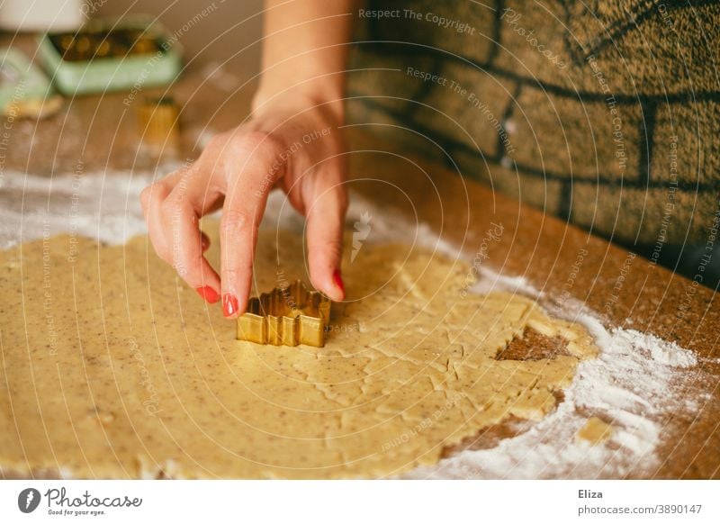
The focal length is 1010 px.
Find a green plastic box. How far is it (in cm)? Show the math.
Location: (114, 67)
Edge pixels: (48, 70), (181, 54)
Size in the image = √((181 − 48)² + (70 − 54)²) = 134 px
Actual size ≈ 10.4 cm
Depth = focal length × actual size / size in the image = 1010 × 10.4 / 134 = 78.4 cm
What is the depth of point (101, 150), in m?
0.711
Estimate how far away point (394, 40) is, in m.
0.753
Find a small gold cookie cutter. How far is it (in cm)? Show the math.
Location: (286, 317)
Edge pixels: (238, 324), (329, 311)
Size in the image = √((329 − 238)² + (324 − 311)²) = 92 px
Actual size ≈ 4.8 cm
Depth = focal length × actual size / size in the image = 1010 × 4.8 / 92 = 52.7 cm
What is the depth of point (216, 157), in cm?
54.3
